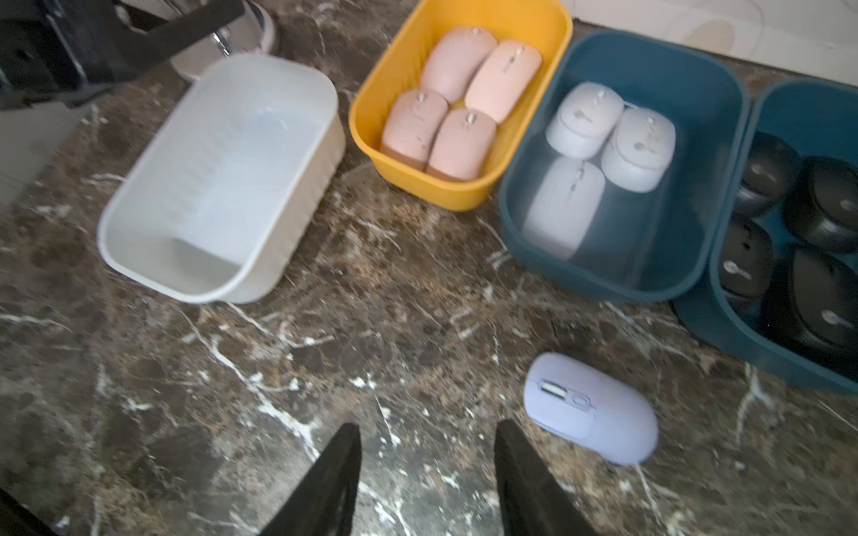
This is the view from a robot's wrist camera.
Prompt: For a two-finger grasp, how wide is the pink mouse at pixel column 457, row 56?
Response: 6 centimeters

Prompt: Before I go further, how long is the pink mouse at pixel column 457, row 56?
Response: I'd say 9 centimeters.

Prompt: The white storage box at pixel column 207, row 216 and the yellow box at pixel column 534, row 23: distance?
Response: Just about 43 centimeters.

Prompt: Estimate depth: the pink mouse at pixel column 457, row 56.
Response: About 35 centimeters.

